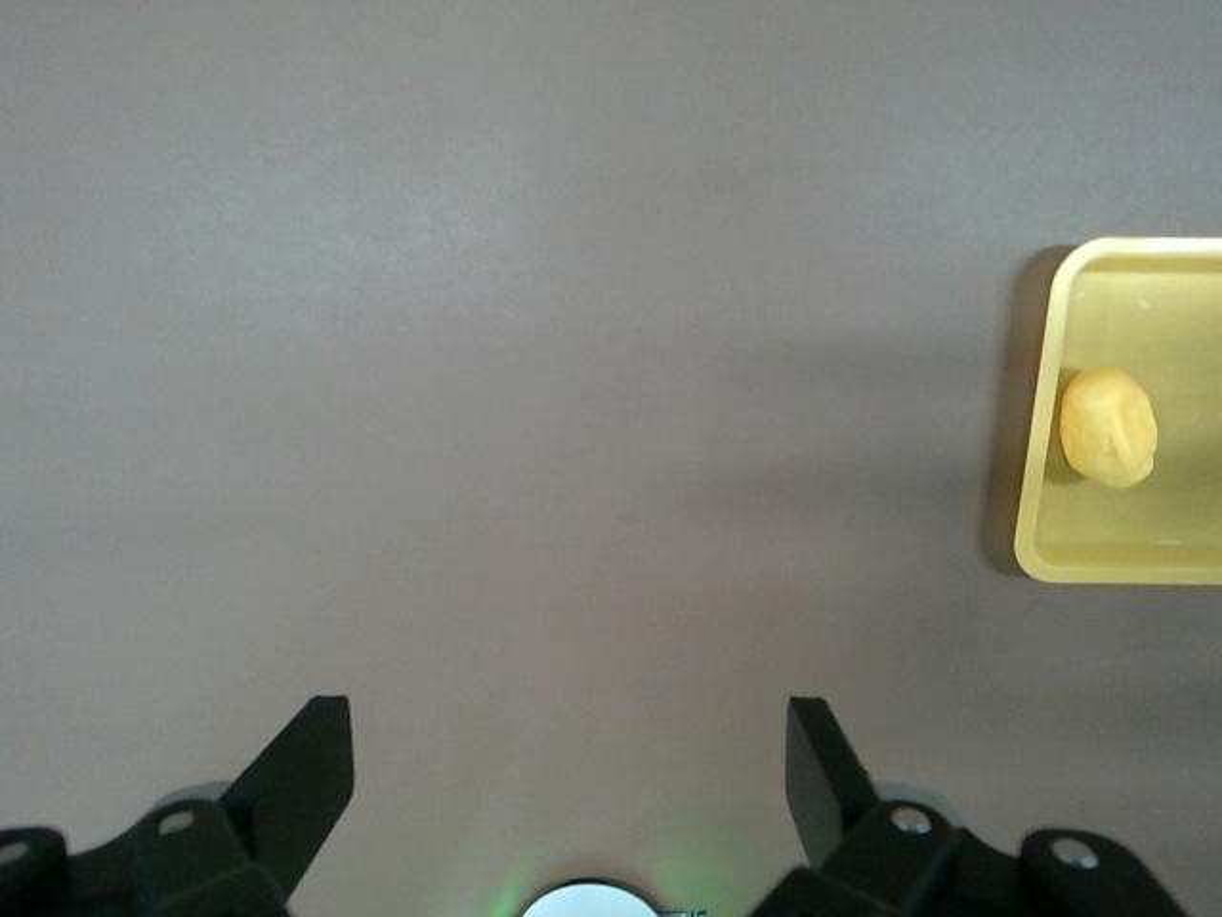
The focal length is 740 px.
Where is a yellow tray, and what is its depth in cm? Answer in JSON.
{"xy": [1135, 304], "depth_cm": 54.6}
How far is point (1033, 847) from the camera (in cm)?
10.0
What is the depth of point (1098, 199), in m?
0.532
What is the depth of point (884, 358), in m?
0.564
